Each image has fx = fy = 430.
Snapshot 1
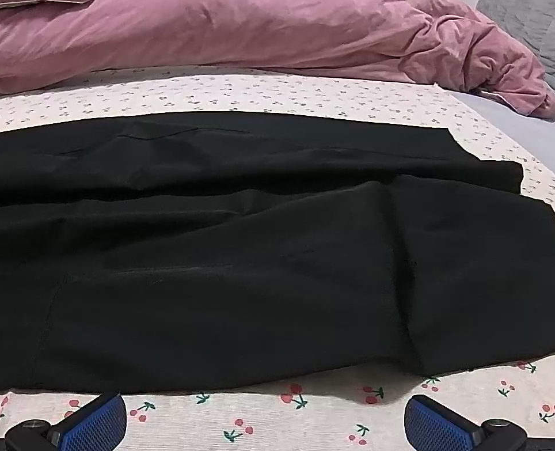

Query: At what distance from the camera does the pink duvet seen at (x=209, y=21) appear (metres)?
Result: Its depth is about 0.686 metres.
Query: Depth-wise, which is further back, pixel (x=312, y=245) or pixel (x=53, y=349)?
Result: Pixel (x=312, y=245) is the more distant one.
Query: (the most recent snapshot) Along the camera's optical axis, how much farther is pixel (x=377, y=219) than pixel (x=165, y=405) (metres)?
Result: Close to 0.120 metres.
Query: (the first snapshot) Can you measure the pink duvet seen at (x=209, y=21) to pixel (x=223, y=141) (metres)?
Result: It's about 0.392 metres.
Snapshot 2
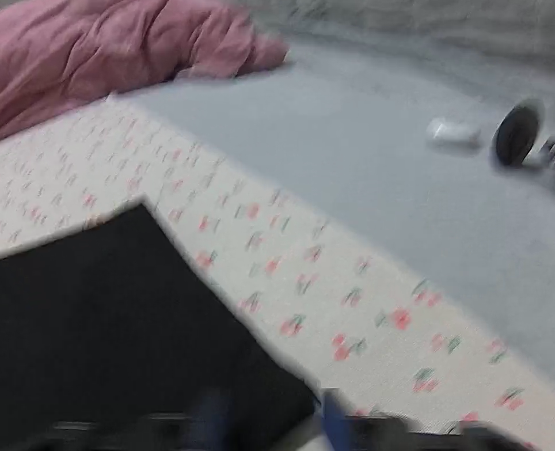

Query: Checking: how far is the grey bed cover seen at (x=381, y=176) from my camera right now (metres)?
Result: I'd estimate 0.359 metres.
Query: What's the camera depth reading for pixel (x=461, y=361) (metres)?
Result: Estimated at 0.182 metres.
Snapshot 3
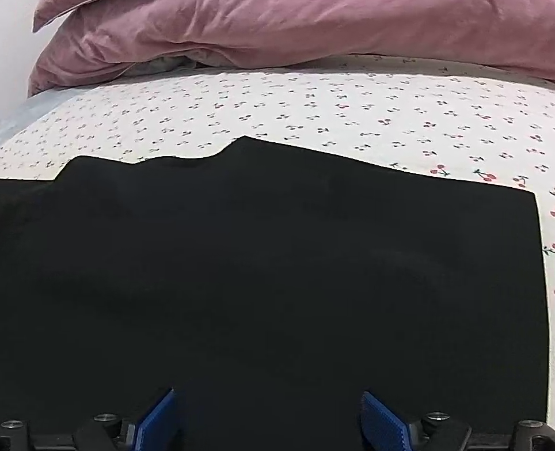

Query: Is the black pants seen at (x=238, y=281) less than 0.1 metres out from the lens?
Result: No
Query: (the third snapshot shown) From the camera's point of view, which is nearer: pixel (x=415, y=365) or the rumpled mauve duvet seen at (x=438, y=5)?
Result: Pixel (x=415, y=365) is closer to the camera.
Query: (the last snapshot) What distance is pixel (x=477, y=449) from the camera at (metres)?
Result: It's 0.079 metres away.
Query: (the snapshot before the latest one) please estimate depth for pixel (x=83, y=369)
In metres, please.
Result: Roughly 0.182 metres from the viewpoint.
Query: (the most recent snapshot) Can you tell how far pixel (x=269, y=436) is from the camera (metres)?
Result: Looks like 0.139 metres.
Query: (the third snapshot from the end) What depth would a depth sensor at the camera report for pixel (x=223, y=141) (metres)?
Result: Looks like 0.414 metres.
